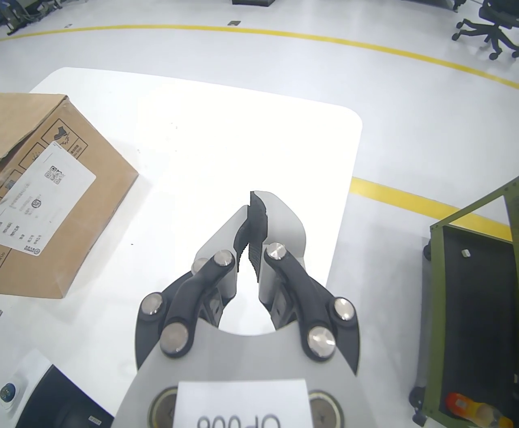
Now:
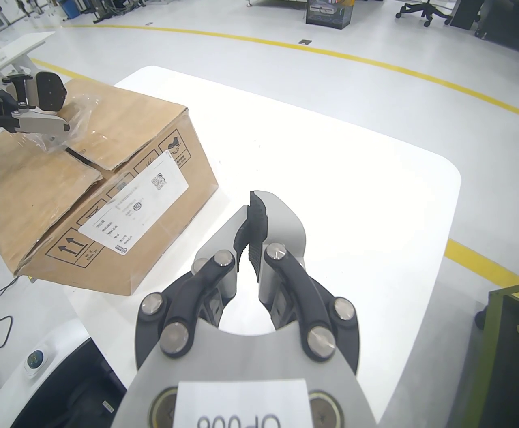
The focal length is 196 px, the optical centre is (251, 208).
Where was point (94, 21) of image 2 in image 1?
[8, 33]
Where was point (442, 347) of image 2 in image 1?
[399, 284]
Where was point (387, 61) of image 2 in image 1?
[316, 33]
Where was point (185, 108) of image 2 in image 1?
[65, 96]
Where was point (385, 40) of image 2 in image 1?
[313, 12]
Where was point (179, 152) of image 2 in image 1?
[70, 142]
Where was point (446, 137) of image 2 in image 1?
[377, 97]
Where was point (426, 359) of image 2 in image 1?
[387, 297]
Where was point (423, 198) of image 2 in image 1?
[331, 147]
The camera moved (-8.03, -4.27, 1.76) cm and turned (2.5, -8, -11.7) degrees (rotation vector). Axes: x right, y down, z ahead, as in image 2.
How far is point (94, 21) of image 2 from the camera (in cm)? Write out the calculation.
Match in image 1: (8, 33)
Lens distortion: too large to triangulate
Depth by eye ≈ 346.4 cm
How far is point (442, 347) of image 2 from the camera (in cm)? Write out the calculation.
Match in image 1: (399, 284)
Lens distortion: too large to triangulate
Depth by eye ≈ 65.3 cm
